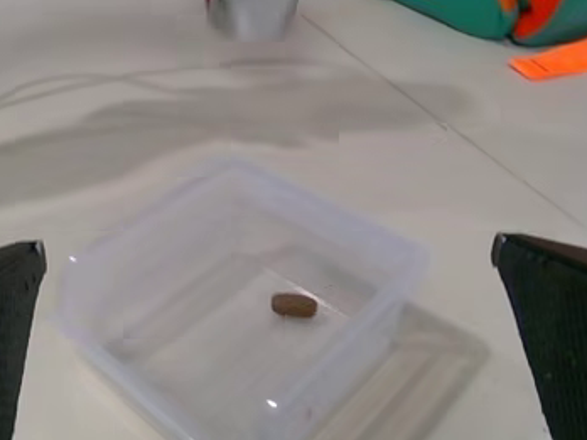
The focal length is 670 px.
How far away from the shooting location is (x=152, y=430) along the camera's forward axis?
0.24m

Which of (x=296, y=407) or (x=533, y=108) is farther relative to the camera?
(x=533, y=108)

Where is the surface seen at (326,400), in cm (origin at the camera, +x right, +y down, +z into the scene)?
(1.2, 6.7, 25.3)

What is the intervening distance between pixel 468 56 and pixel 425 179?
0.562ft

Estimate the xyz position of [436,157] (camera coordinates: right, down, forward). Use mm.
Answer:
(82, -36, 391)

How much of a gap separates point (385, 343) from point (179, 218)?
118 mm

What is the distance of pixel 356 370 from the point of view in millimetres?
266

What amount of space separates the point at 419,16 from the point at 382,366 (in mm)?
376

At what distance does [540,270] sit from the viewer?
0.309 ft

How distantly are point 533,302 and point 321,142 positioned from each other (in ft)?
1.00

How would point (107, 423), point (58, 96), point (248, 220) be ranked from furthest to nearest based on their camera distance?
point (58, 96), point (248, 220), point (107, 423)

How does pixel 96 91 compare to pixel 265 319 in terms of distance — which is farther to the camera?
pixel 96 91

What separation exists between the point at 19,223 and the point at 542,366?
28.5cm

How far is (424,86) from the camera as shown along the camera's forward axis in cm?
46.1

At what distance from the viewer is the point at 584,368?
8.4cm

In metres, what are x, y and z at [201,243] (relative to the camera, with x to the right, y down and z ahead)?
(-0.044, 0.011, 0.315)

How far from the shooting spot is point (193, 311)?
28.4cm

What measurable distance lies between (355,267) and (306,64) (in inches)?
8.59

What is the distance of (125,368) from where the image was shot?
0.26 m

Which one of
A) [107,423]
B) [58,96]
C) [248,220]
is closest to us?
[107,423]

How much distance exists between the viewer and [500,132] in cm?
41.8

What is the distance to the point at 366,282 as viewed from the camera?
302mm
